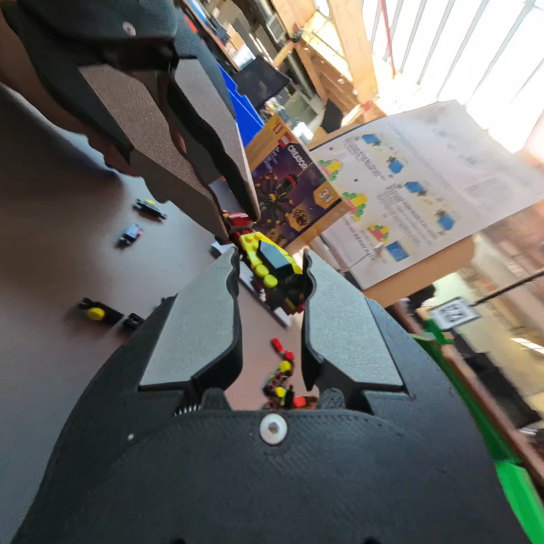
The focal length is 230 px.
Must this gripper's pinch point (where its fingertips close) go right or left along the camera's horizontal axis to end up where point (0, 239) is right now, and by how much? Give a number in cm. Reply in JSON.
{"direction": "left", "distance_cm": 14.3}

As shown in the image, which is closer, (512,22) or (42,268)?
(42,268)

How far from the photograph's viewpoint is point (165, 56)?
0.131m

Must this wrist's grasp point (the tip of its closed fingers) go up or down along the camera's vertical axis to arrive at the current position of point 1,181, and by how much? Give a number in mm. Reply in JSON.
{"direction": "up", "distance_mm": 40}

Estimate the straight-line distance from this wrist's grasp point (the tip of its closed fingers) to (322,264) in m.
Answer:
0.046

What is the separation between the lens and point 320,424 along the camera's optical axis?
0.051m

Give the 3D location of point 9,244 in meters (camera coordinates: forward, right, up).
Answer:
(0.122, -0.140, 0.014)

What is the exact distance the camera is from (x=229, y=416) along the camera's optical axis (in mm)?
52

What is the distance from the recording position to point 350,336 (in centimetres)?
7.7

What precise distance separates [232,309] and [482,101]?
7232mm

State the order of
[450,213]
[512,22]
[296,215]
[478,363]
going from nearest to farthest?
1. [296,215]
2. [450,213]
3. [478,363]
4. [512,22]

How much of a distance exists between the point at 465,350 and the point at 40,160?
4292 millimetres

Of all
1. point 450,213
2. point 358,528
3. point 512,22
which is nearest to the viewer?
point 358,528

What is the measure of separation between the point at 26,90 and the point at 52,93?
8.7 centimetres

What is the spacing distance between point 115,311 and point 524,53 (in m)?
6.983

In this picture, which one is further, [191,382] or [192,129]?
[192,129]

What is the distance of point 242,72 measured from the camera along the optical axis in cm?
150.8

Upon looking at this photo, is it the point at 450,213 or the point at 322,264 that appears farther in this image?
the point at 450,213

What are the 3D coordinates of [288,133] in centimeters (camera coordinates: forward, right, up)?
(35.0, 2.5, 21.3)

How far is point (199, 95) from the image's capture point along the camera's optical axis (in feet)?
0.449

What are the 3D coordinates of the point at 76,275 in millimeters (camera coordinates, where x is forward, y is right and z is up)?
(138, -118, -2)

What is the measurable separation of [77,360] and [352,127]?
1.796 ft

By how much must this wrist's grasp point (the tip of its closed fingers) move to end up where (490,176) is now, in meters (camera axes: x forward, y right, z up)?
(0.264, 0.400, 0.161)

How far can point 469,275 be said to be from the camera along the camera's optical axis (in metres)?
4.924

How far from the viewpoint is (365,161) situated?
1.403 feet

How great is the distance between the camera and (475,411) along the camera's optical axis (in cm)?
41.2

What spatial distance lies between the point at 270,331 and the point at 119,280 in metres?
0.154
